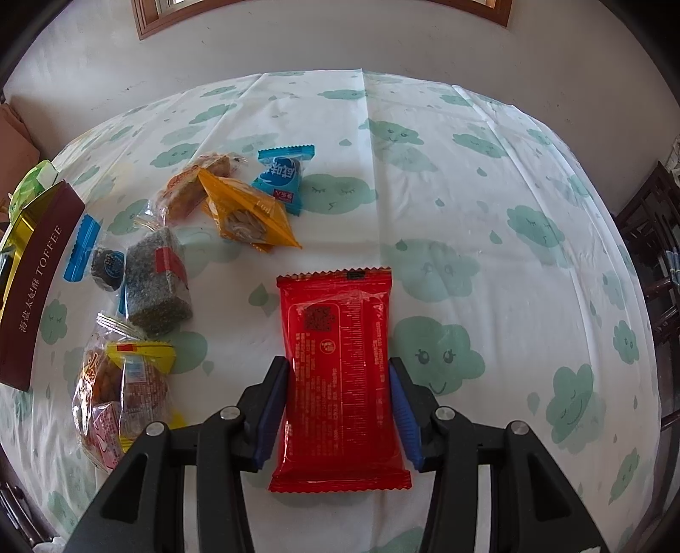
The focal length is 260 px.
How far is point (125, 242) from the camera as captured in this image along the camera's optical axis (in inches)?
6.52

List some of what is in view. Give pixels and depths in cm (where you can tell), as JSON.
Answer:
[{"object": "light-blue candy", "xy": [283, 177], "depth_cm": 16.1}, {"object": "clear-wrapped brown cake", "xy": [191, 187]}, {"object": "small blue-ended sweet", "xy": [100, 260]}, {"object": "yellow-topped packet", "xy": [128, 383], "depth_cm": 8.9}]

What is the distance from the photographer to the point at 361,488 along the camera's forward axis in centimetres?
8.6

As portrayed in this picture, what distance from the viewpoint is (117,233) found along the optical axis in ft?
0.561

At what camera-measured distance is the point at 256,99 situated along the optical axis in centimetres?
27.2

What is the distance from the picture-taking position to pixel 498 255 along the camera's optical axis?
16.1 cm

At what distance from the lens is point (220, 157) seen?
17.5 cm

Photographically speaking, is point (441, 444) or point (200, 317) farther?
point (200, 317)

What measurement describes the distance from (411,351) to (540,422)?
0.333ft

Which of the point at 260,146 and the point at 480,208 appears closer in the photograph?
the point at 480,208

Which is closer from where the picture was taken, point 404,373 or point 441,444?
point 441,444

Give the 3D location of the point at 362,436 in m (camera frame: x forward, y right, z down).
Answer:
(0.096, 0.011, 0.058)

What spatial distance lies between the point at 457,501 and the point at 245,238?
15.3cm

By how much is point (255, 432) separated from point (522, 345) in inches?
6.13

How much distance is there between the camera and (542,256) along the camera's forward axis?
162 mm

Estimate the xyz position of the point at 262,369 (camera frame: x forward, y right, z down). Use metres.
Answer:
(0.127, -0.038, 0.038)

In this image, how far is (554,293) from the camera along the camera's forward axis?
14.8 centimetres

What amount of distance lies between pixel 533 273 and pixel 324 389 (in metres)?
0.171
